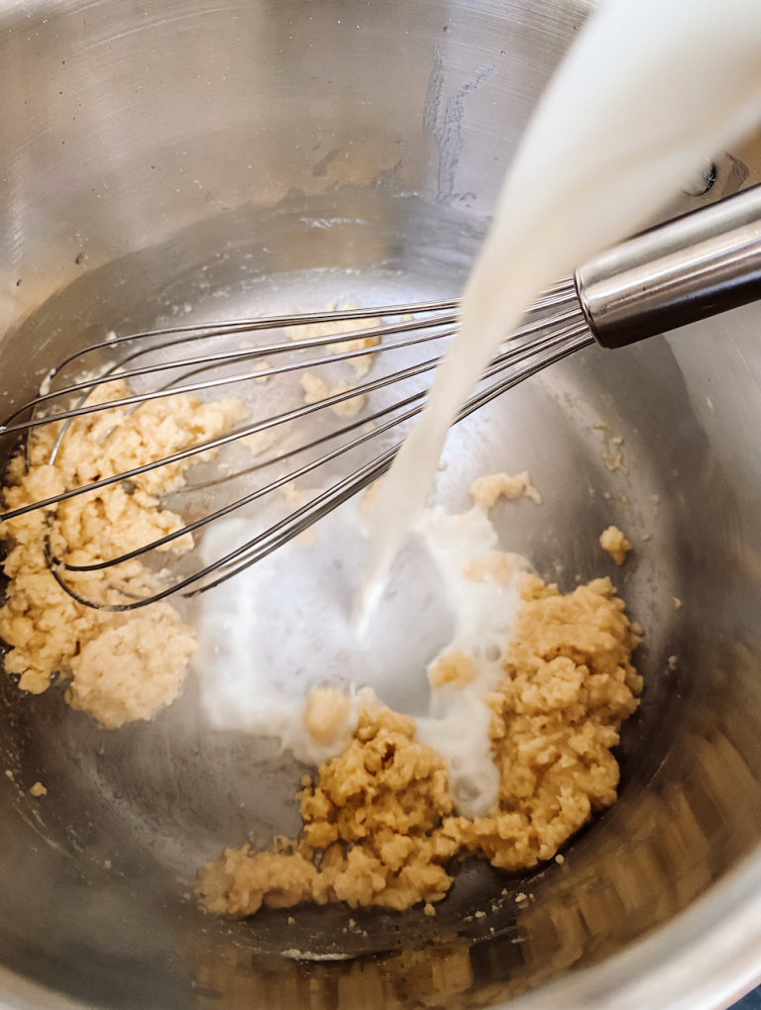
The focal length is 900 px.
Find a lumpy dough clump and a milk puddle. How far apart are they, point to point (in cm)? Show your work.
Lumpy dough clump: at (410, 781), depth ≈ 23.1 cm
Milk puddle: at (394, 654), depth ≈ 26.2 cm
Offset across the image ≈ 2.8 cm
Depth offset = 26.2 - 23.1 = 3.1 cm
Straight-line distance = sqrt(offset across the image^2 + depth offset^2) = sqrt(2.8^2 + 3.1^2) = 4.2 cm
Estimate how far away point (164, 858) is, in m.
0.239
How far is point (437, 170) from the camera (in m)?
0.278
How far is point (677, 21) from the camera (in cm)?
16.2
